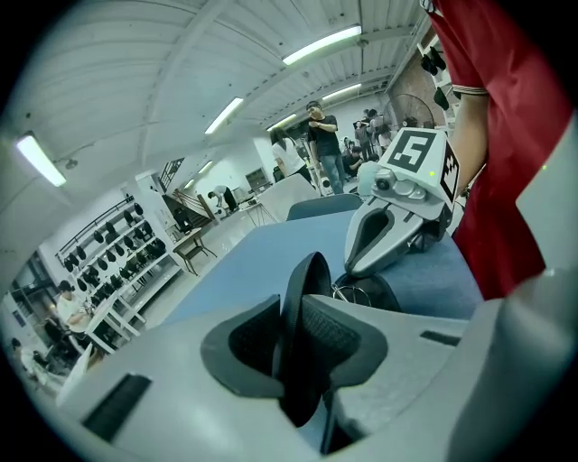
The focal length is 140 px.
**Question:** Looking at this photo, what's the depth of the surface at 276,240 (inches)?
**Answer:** ~16.7 inches

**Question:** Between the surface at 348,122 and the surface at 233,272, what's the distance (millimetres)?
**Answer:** ~6371 millimetres

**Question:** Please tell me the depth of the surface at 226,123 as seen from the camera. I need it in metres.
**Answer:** ~2.740 metres

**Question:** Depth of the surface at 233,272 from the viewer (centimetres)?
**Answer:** ~36.1 centimetres

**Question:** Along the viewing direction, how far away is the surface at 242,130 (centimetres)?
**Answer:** ~405.6 centimetres

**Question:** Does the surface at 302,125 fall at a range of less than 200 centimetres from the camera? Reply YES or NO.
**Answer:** NO

